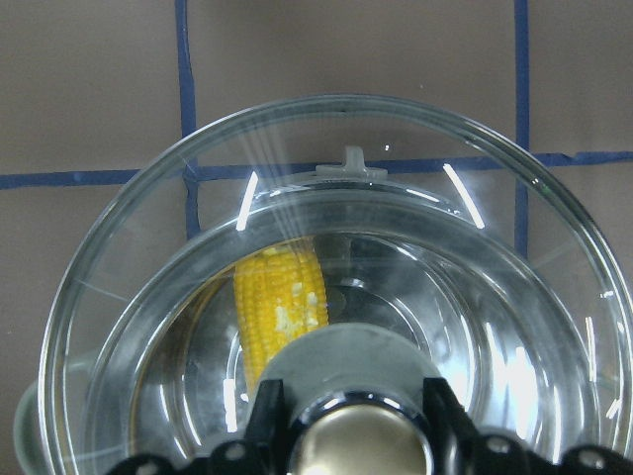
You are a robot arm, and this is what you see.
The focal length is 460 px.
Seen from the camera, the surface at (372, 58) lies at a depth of 32.5 cm.
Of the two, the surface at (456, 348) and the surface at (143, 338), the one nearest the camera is the surface at (143, 338).
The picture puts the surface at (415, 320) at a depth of 30.1 cm.
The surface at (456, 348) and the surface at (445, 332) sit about 1.2 cm from each other.
